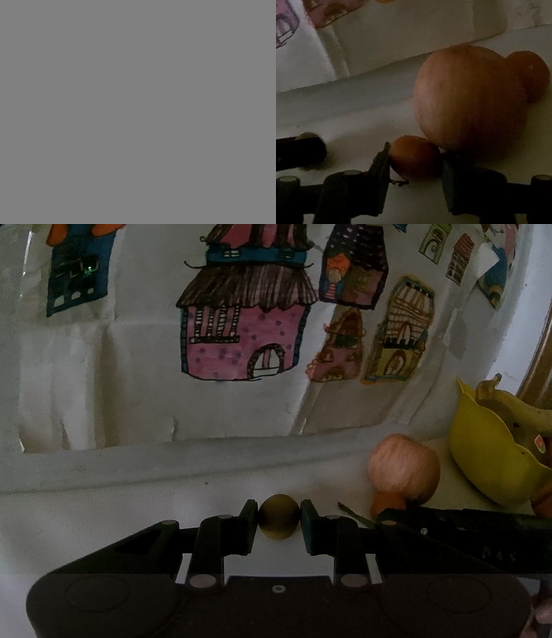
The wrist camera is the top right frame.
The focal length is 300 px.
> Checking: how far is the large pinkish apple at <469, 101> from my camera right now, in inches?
5.2
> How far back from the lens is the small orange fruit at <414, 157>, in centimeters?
13.5
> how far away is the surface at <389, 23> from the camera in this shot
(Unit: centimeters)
20.1
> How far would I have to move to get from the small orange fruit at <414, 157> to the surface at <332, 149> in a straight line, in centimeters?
11.2
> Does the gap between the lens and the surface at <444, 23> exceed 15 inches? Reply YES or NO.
NO
